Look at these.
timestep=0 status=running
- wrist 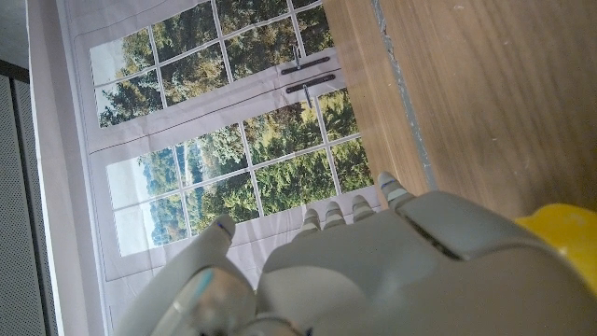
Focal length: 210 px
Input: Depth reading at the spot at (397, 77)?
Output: 230 mm or so.
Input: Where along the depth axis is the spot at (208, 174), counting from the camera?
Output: I'd say 523 mm.
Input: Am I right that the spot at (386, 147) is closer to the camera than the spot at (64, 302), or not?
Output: Yes.
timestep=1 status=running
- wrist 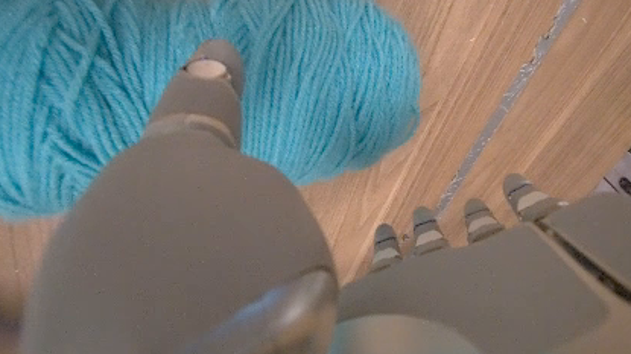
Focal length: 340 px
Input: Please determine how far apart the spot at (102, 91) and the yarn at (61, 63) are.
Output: Around 15 mm.
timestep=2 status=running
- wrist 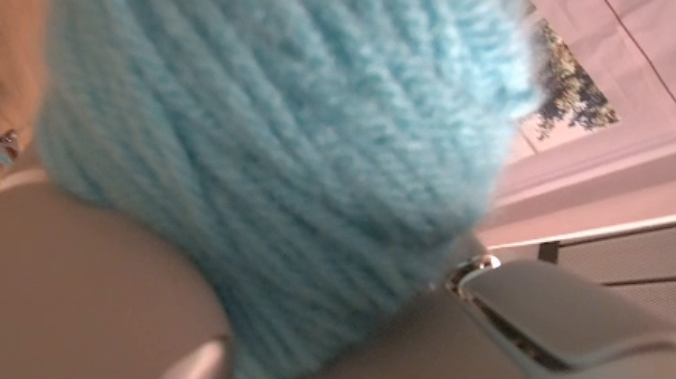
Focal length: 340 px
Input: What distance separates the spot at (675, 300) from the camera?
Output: The spot at (675, 300) sits about 1063 mm away.
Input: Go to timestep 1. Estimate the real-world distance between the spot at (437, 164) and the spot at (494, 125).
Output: Best guess: 71 mm.
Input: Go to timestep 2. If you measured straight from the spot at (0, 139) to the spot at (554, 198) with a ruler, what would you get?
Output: About 863 mm apart.
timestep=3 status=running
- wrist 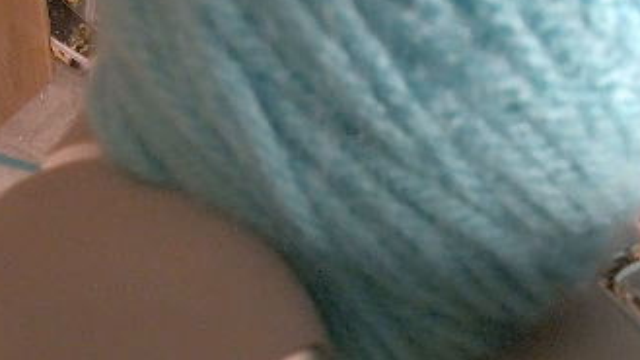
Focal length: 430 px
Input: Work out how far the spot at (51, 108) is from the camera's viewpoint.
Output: The depth is 914 mm.
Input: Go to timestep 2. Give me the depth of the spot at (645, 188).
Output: Around 593 mm.
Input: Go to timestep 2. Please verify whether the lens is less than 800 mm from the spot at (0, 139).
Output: Yes.
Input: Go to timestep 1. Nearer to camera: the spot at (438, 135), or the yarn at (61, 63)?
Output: the yarn at (61, 63)
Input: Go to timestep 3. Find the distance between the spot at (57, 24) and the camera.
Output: It's about 838 mm away.
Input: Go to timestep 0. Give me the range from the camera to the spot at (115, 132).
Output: Maybe 559 mm.
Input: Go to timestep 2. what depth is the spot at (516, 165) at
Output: About 670 mm.
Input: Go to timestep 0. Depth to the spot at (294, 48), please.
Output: Depth: 515 mm.
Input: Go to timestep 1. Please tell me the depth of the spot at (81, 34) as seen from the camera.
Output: I'd say 153 mm.
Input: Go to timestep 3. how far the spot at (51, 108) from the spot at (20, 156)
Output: I get 95 mm.
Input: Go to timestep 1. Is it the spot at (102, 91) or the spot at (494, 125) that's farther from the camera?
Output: The spot at (494, 125) lies farther out.
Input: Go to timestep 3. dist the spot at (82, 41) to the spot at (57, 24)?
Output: Estimated: 41 mm.
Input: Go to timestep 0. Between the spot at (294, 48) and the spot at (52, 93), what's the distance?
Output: That's roughly 684 mm.
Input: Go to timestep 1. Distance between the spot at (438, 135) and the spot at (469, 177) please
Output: That's roughly 80 mm.
